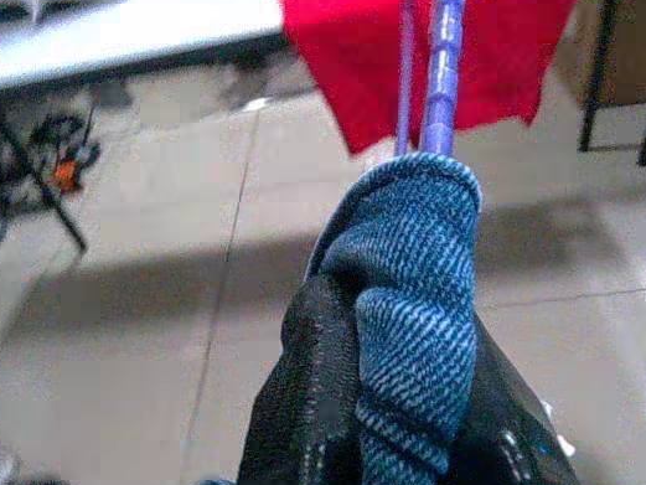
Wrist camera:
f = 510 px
Between the spot at 360,88 and the spot at 225,324, the one that comes first in depth is the spot at 360,88.
Between the spot at 19,48 and the spot at 264,44, the one that comes first in depth is the spot at 264,44.
Between the spot at 639,263 and the spot at 253,46, the one that comes first in depth is the spot at 253,46.
The distance between the lens and the spot at 19,452 is 991 mm.
The estimated distance from the spot at 360,88 to the spot at 264,44 is 98 mm.
The segment joining the spot at 253,46 and the spot at 19,452 has a length of 945 mm.
